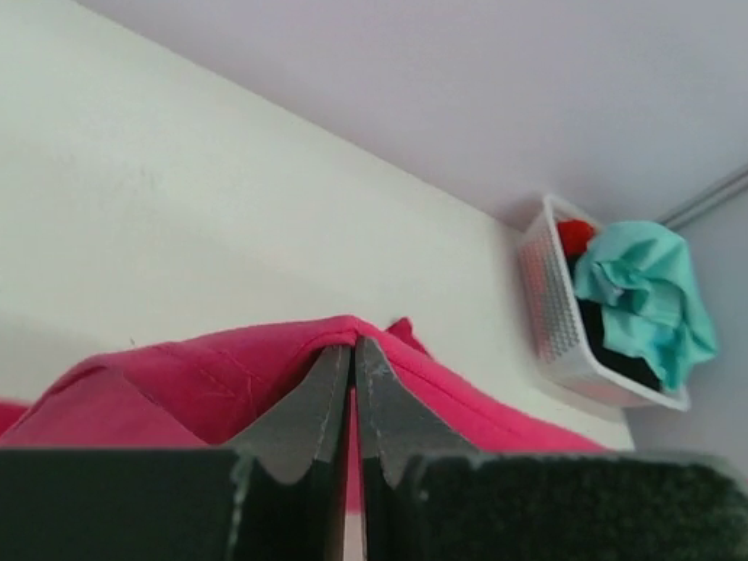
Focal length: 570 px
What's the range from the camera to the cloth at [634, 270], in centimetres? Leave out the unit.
84.2
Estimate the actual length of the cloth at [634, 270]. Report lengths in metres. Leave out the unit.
0.255
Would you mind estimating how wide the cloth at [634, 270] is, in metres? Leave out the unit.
0.149
